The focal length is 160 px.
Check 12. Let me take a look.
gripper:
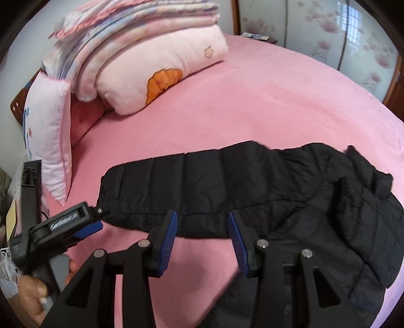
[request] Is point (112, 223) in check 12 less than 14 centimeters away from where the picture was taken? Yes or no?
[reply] No
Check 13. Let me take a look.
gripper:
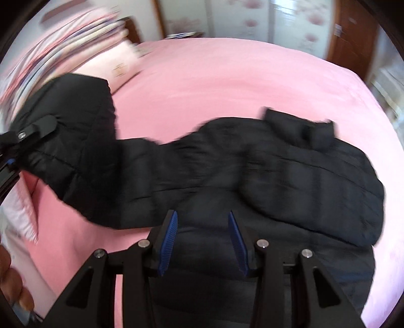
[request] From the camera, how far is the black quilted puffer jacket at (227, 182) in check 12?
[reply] Roughly 28.0 centimeters
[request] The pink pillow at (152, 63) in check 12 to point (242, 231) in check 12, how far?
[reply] Roughly 52.5 centimeters
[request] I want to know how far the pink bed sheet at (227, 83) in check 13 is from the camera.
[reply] Roughly 48.6 centimeters
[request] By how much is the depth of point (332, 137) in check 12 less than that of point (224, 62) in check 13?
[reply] 26.3 centimeters
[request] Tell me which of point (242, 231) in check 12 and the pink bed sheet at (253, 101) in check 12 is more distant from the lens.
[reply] The pink bed sheet at (253, 101) in check 12
